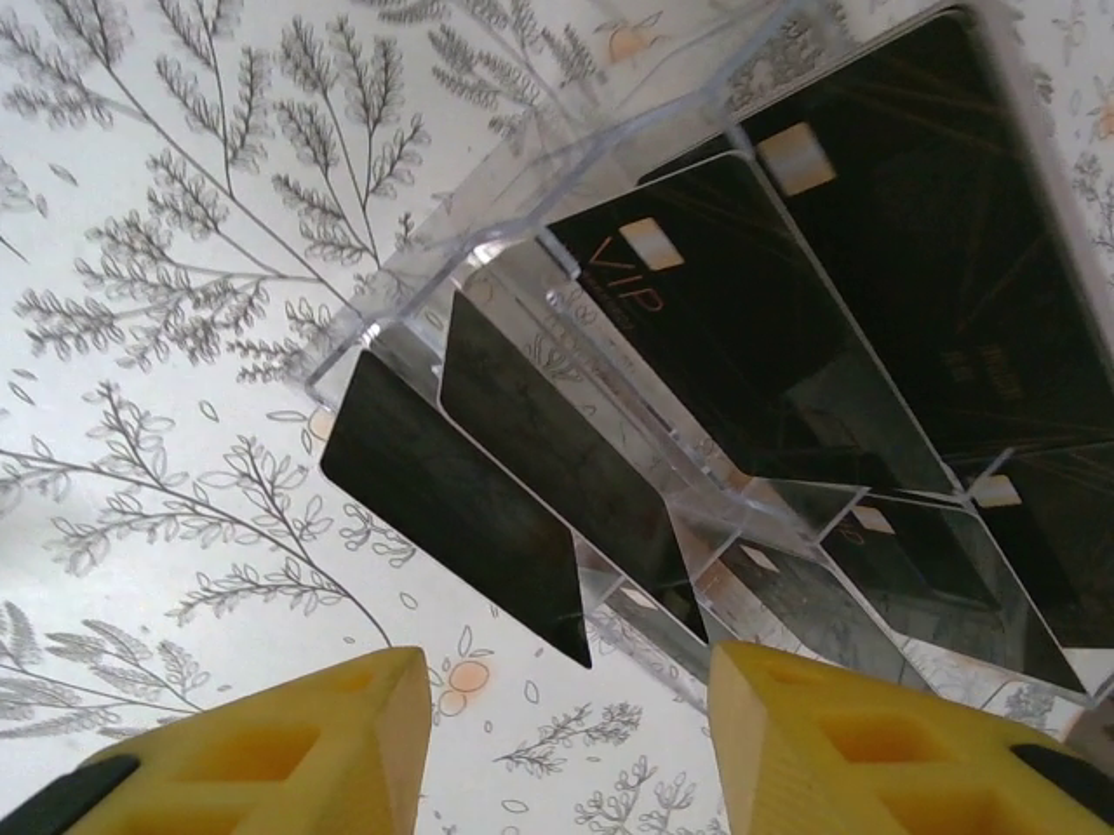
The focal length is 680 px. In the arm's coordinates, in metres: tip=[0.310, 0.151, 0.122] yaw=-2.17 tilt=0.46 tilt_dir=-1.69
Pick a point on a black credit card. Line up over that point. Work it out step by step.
Black credit card: at (395, 456)
Where the gripper would land: (447, 514)
Offset right in the image ≈ -0.008 m
Offset up in the image ≈ 0.012 m
Image right, in the arm's axes = (cos(yaw), sin(yaw)) = (cos(-2.17), sin(-2.17)) = (-0.564, -0.826)
Image up, in the arm's axes = (-sin(yaw), cos(yaw)) = (0.826, -0.564)
Move = offset right * image right + offset up * image up = -0.008 * (-0.564, -0.826) + 0.012 * (0.826, -0.564) = (0.014, 0.000) m
New position = tip + move = (0.310, 0.151) + (0.014, 0.000) = (0.324, 0.151) m
Distance to move = sqrt(0.014^2 + 0.000^2) = 0.014 m
Lined up to begin with (within 0.02 m)? 0.014 < 0.02, so yes
